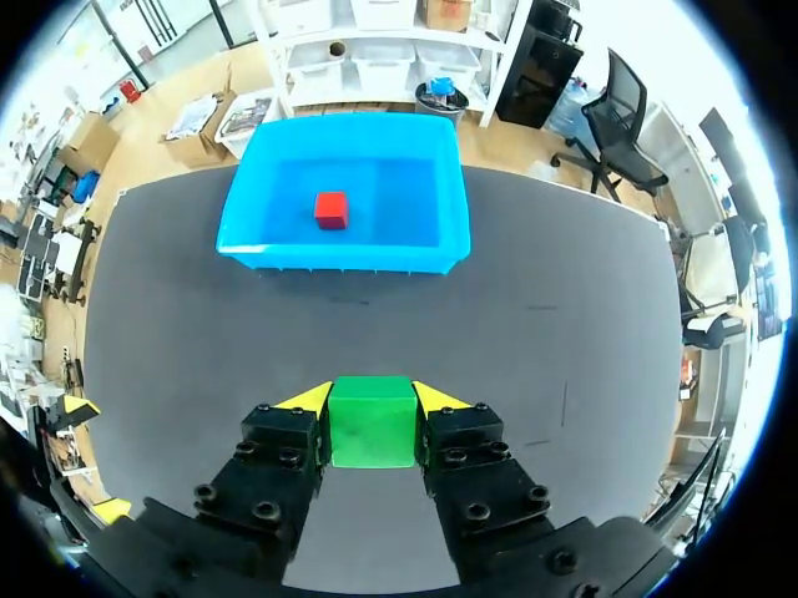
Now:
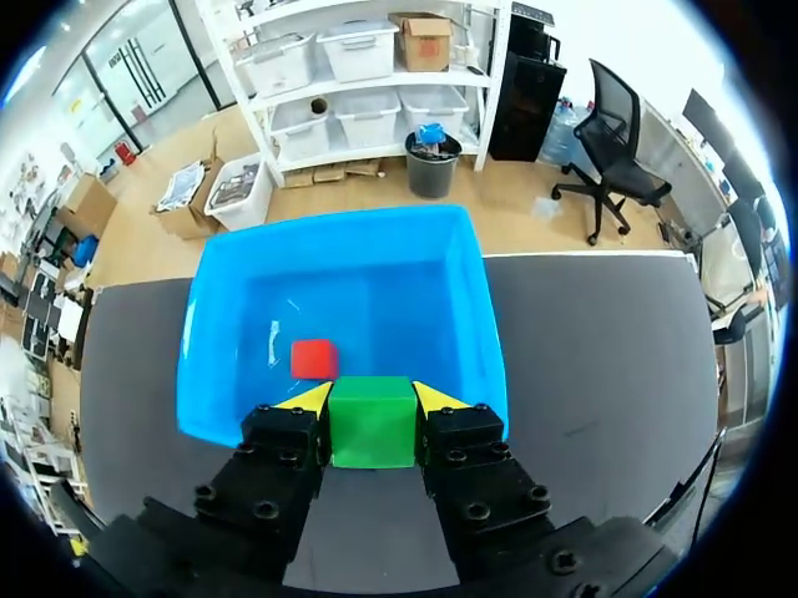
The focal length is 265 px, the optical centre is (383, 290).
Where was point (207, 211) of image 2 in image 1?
[217, 138]
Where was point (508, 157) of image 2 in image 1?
[514, 120]
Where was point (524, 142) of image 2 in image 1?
[532, 110]
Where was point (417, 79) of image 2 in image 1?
[434, 35]
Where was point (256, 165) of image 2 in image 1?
[268, 98]
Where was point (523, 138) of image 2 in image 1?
[531, 106]
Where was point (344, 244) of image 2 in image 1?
[362, 137]
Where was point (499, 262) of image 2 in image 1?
[480, 172]
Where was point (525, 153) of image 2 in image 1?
[531, 120]
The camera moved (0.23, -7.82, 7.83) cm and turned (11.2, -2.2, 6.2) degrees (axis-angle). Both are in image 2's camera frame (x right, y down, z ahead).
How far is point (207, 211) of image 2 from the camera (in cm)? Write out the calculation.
In image 1: (217, 138)
Lens distortion: too large to triangulate
Depth by eye ≈ 108.2 cm
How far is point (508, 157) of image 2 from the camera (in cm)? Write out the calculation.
In image 1: (514, 120)
Lens distortion: too large to triangulate
Depth by eye ≈ 130.3 cm
